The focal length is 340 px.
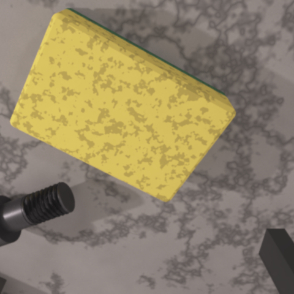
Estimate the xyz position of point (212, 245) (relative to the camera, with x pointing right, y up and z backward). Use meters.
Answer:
(0.044, -0.066, -0.238)

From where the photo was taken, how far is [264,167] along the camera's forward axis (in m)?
0.211

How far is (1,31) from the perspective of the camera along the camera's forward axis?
17.4 cm

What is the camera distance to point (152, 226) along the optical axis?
23.1cm

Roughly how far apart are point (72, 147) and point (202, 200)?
93mm

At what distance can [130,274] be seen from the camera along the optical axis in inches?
9.92

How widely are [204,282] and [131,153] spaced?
131 mm

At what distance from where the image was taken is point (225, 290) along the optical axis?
257 millimetres

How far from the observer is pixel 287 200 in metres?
0.221

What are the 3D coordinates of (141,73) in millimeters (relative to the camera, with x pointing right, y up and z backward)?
(-3, 33, -157)

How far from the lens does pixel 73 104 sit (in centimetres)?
16.4

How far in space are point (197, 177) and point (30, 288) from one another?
159mm

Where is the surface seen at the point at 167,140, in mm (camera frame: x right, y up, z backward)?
(10, 3, -172)

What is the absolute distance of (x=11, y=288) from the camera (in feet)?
0.858

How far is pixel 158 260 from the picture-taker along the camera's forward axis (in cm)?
24.5
